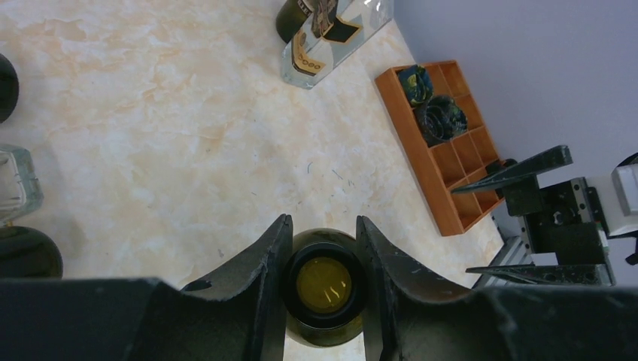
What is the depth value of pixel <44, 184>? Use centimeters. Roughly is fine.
About 32 centimeters.
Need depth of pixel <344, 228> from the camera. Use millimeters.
About 518 millimeters.
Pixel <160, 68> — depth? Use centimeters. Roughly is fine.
About 42 centimeters.
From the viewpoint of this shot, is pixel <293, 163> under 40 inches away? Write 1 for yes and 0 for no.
1
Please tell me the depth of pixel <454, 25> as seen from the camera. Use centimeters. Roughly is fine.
About 75 centimeters.
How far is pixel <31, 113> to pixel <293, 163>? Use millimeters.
About 307 millimeters.
